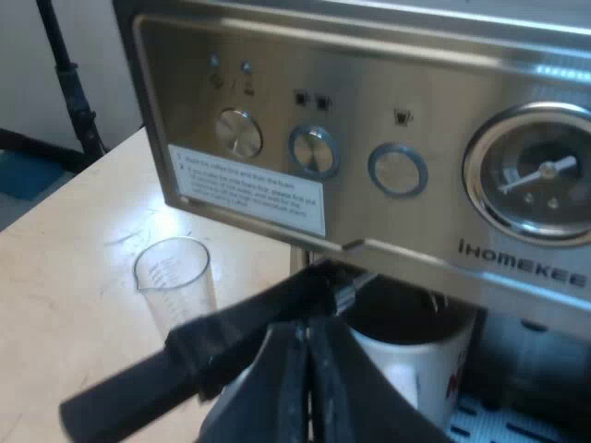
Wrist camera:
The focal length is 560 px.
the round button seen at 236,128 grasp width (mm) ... 19
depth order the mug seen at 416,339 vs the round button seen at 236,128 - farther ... mug
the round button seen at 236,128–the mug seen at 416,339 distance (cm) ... 14.5
